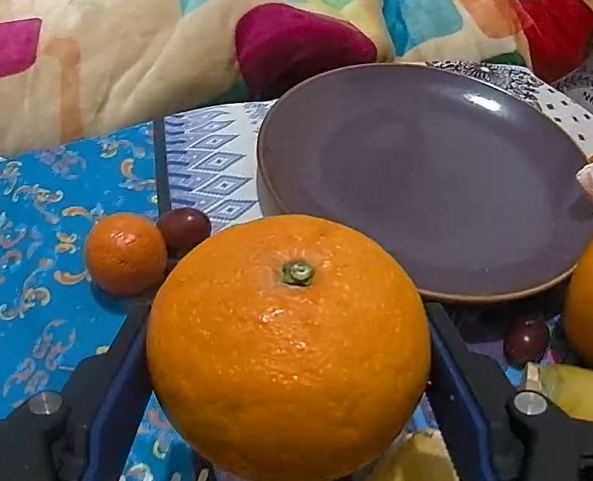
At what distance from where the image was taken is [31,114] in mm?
389

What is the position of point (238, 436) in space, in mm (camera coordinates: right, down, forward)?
(-10, 36, 79)

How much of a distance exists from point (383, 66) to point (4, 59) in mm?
392

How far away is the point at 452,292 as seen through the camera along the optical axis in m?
0.176

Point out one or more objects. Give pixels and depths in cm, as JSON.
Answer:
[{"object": "empty purple plate", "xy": [438, 176], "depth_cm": 24.7}, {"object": "dark grape", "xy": [185, 228], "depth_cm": 20.8}, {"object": "small tangerine", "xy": [126, 252], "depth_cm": 18.2}, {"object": "bulky colourful blanket", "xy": [214, 12], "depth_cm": 40.4}]

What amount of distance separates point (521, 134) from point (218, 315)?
0.254 m

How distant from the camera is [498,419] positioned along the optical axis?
73mm

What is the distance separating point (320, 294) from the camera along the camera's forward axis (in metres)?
0.087

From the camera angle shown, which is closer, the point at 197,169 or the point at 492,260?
the point at 492,260

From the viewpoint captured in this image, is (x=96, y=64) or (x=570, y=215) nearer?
(x=570, y=215)

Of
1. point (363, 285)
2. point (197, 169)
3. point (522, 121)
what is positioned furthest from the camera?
point (522, 121)

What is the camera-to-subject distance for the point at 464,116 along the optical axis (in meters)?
0.281

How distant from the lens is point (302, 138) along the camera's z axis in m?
0.250

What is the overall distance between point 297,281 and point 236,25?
0.385 m

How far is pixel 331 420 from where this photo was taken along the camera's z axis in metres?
0.078

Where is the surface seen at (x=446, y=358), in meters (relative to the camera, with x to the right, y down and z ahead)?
(0.032, 0.026, 0.093)

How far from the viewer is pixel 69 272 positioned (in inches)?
7.80

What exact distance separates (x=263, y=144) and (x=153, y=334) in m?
0.159
